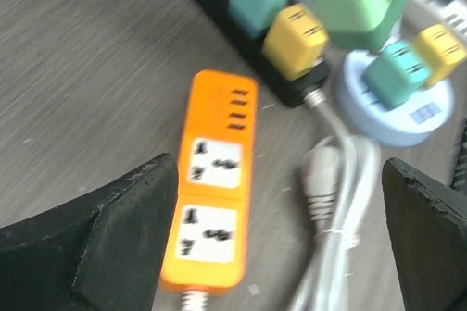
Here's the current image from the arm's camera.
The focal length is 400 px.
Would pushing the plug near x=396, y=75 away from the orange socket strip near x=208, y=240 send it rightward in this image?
Yes
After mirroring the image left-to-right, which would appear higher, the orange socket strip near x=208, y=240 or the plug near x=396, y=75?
The plug
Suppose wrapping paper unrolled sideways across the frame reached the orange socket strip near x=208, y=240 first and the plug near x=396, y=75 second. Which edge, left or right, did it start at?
Left
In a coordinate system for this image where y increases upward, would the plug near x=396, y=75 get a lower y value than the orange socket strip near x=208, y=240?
No
